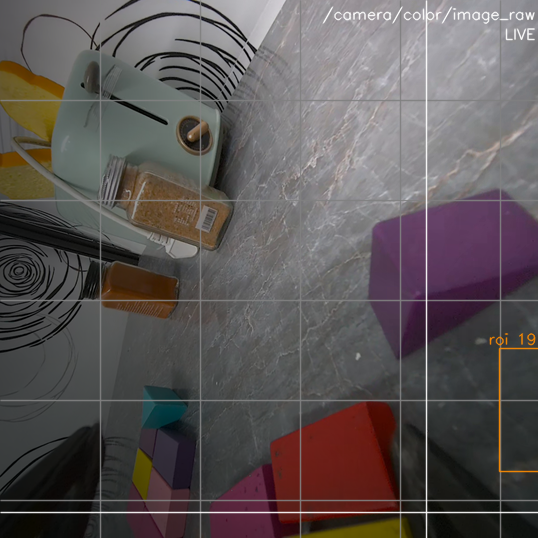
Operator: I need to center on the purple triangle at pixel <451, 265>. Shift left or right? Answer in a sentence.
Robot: Relative to the gripper, the purple triangle at pixel <451, 265> is on the right.
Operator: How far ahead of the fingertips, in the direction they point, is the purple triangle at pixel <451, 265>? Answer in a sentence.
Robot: Projected onto the approach axis, the distance from the fingertips to the purple triangle at pixel <451, 265> comes to 0.5 in.
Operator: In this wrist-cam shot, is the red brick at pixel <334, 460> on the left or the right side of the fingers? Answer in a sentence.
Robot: Aligning the TCP with the red brick at pixel <334, 460> requires a shift to the right.
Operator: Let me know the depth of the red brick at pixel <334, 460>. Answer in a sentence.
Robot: The distance between the lens and the red brick at pixel <334, 460> is 4.3 in.
